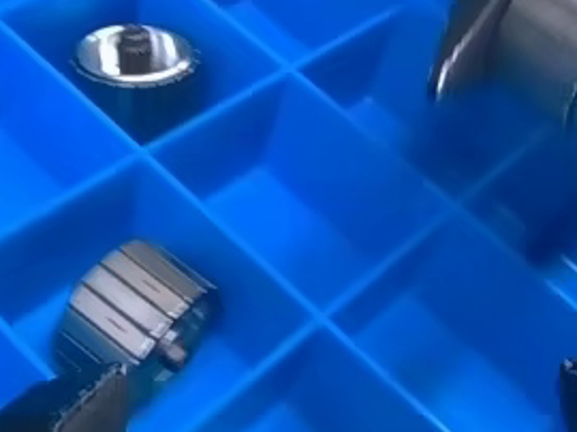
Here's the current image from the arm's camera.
Query: distance camera the surface at column 488, row 56
A) 4.5 centimeters
B) 11.1 centimeters
C) 17.5 centimeters
D) 7.0 centimeters
Result: C) 17.5 centimeters
Query: From the camera's viewpoint, is the surface at column 214, row 20 closer in than the surface at column 251, row 324?
A) No
B) Yes
Result: A) No
Query: What's the depth of the surface at column 236, row 176 in this frame?
A) 15.2 centimeters
B) 23.2 centimeters
C) 35.4 centimeters
D) 10.0 centimeters
Result: B) 23.2 centimeters
Query: Depth to the surface at column 289, row 212, please.
A) 10.7 centimeters
B) 22.9 centimeters
Result: B) 22.9 centimeters
Query: When you look at this picture and think about how far things are from the camera, which would you say is nearer, the surface at column 443, row 199 or the surface at column 125, row 270?
A) the surface at column 125, row 270
B) the surface at column 443, row 199
Result: A) the surface at column 125, row 270
Query: In three-dimensional space, how far apart are the surface at column 443, row 199 and the surface at column 214, row 20?
A) 8.0 centimeters
B) 13.5 centimeters
Result: A) 8.0 centimeters
